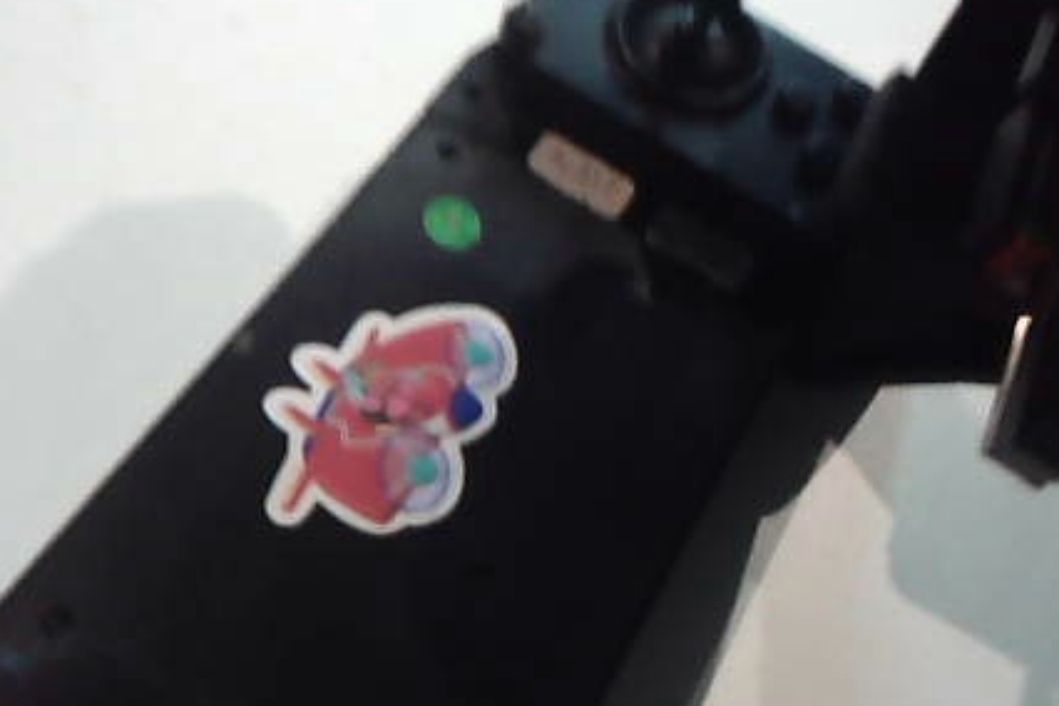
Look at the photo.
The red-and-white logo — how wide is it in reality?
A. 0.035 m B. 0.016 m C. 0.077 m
A.

